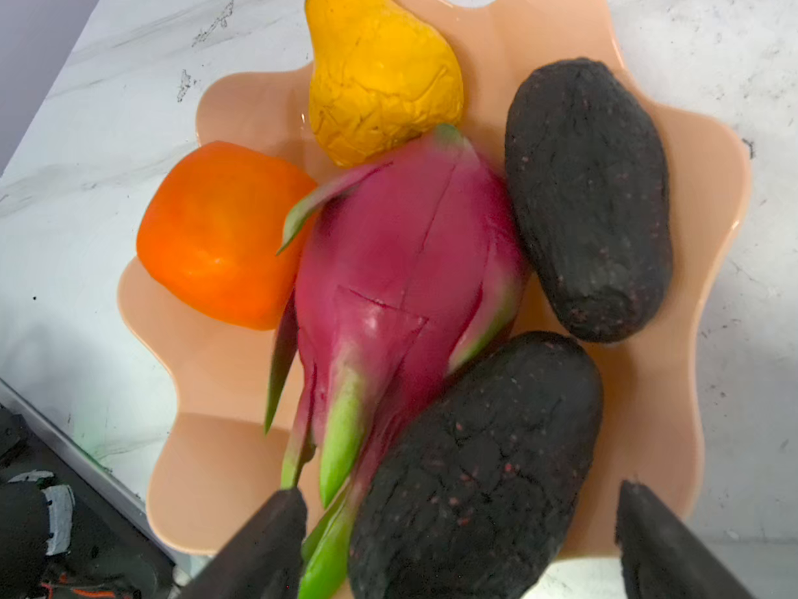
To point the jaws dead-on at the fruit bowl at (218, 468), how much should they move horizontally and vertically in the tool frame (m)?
0.095 metres left, then 0.065 metres down

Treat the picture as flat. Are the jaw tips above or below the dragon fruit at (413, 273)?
below

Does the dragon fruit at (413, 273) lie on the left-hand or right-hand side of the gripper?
left

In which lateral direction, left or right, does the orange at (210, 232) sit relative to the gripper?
left

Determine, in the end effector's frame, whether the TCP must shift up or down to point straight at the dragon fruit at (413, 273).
up

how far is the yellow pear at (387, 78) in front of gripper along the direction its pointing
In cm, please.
12.0 centimetres

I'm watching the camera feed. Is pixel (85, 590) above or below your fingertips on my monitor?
below

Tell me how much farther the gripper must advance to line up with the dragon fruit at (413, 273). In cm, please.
5.7 centimetres

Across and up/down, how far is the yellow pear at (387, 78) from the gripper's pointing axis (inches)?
0.9 inches left, then 2.7 inches up

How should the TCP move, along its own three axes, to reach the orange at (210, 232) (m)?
0.090 metres left, then 0.022 metres up, then 0.090 metres forward

